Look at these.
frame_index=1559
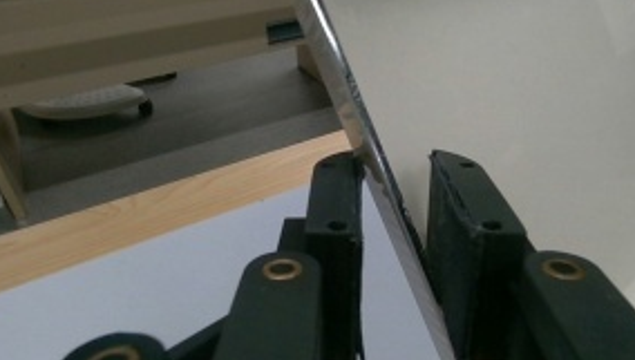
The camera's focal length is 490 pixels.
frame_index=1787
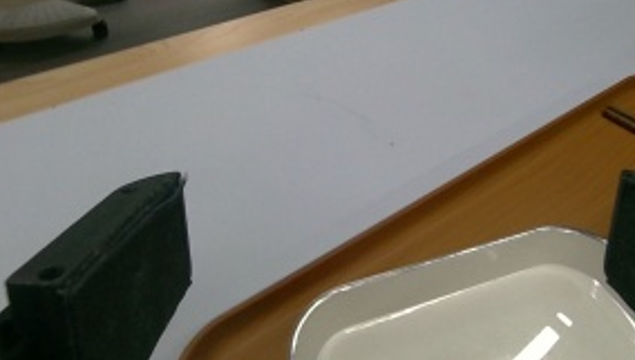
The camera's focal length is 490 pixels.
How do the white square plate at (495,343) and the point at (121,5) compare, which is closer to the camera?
the white square plate at (495,343)

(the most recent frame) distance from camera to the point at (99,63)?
41.7cm

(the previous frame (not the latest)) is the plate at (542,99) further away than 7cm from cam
yes

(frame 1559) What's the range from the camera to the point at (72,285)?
34.4cm

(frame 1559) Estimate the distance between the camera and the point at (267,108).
185.5cm

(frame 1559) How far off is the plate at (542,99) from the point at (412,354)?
17.8cm

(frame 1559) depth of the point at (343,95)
9.9cm

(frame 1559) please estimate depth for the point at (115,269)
35.4cm

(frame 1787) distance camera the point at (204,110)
32.9cm

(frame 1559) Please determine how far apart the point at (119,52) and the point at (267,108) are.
66.7cm

